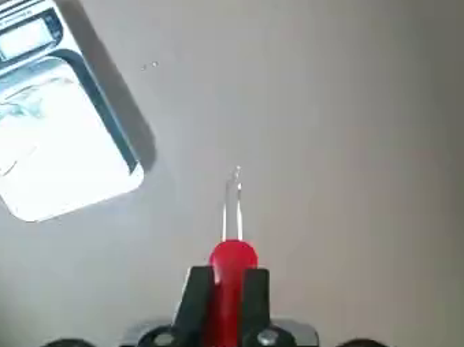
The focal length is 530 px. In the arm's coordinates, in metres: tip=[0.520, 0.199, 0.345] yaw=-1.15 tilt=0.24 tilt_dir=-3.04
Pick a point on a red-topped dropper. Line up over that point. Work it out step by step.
Red-topped dropper: at (230, 272)
Where the gripper would land: (280, 40)
Error right in the image ~ 0.000 m
Error up in the image ~ 0.007 m (measured in the arm's xy plane; from this camera angle, the point appears below the landing spot)
Image right, in the arm's axes = (cos(yaw), sin(yaw)) = (cos(-1.15), sin(-1.15)) = (0.408, -0.913)
Image up, in the arm's axes = (-sin(yaw), cos(yaw)) = (0.913, 0.408)
Move = error right * image right + error up * image up = 0.000 * (0.408, -0.913) + 0.007 * (0.913, 0.408) = (0.006, 0.003) m
Goal = tip + move = (0.520, 0.199) + (0.006, 0.003) = (0.526, 0.202) m
Length of the move = sqrt(0.006**2 + 0.003**2) = 0.007 m
Lined up already (within 0.02 m)? 0.007 < 0.02, so yes
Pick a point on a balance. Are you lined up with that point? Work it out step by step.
Balance: at (30, 107)
Where the gripper would land: (280, 40)
Error right in the image ~ -0.222 m
Error up in the image ~ -0.053 m
Image right, in the arm's axes = (cos(yaw), sin(yaw)) = (cos(-1.15), sin(-1.15)) = (0.408, -0.913)
Image up, in the arm's axes = (-sin(yaw), cos(yaw)) = (0.913, 0.408)
Move = error right * image right + error up * image up = -0.222 * (0.408, -0.913) + (-0.053) * (0.913, 0.408) = (-0.139, 0.181) m
Goal = tip + move = (0.520, 0.199) + (-0.139, 0.181) = (0.381, 0.380) m
Length of the move = sqrt((-0.139)**2 + 0.181**2) = 0.228 m
Lined up (within 0.02 m)? 0.228 >= 0.02, so no
